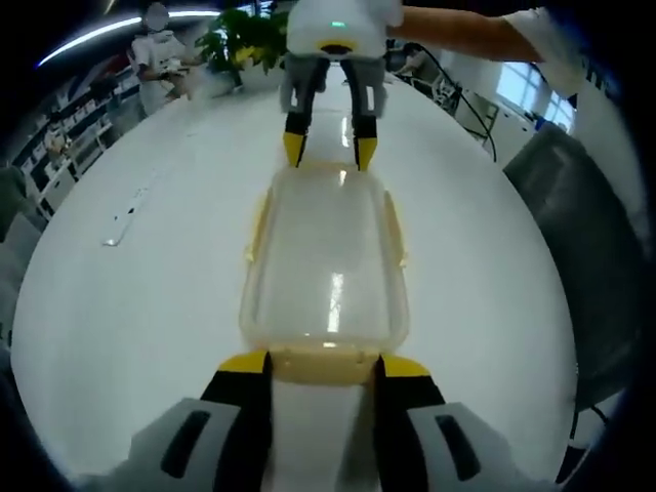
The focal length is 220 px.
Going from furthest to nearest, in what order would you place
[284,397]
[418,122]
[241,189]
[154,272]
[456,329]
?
1. [418,122]
2. [241,189]
3. [154,272]
4. [456,329]
5. [284,397]

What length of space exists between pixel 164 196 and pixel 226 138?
0.492 feet

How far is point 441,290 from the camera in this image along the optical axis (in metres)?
0.150

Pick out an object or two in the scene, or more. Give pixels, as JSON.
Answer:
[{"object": "white table", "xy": [133, 297]}, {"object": "clear container", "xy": [326, 261]}]

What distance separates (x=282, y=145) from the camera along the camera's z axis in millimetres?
273

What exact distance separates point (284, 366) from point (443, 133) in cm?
47.1

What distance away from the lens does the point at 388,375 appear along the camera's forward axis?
8.4 centimetres

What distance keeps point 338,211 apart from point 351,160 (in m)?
0.105

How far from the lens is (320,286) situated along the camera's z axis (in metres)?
0.141

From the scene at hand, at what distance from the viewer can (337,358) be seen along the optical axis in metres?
0.110

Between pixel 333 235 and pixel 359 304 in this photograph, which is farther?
pixel 333 235

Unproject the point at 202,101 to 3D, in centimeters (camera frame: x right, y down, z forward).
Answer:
(-43.4, -53.7, 53.1)

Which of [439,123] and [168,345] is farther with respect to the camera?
[439,123]

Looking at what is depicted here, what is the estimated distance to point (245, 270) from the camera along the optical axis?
0.156 m

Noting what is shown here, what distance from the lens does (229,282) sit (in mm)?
152

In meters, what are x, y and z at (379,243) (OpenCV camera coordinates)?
(0.042, -0.008, 0.162)

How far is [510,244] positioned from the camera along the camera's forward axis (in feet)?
0.592

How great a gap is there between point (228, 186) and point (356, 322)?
0.197m
